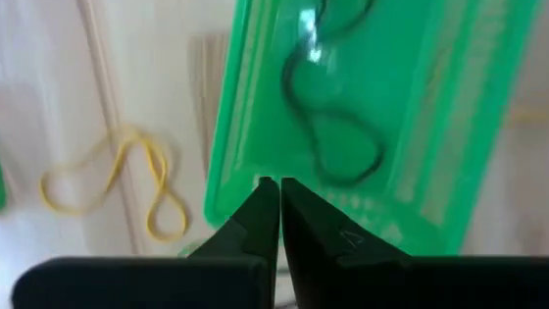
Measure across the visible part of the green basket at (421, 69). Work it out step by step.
Physical span ≈ 16.0 cm
Opposite edges: (226, 69), (504, 108)
Span in pixels = √((504 − 226)² + (108 − 69)²) = 281 px
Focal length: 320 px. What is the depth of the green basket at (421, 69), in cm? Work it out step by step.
Depth = focal length × physical span ÷ span in pixels = 320 × 16.0 ÷ 281 = 18.2 cm
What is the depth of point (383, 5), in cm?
17.3
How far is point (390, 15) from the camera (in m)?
0.173
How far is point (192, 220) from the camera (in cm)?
20.2
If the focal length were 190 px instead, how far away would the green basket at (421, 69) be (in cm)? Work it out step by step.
Depth = focal length × physical span ÷ span in pixels = 190 × 16.0 ÷ 281 = 10.8 cm
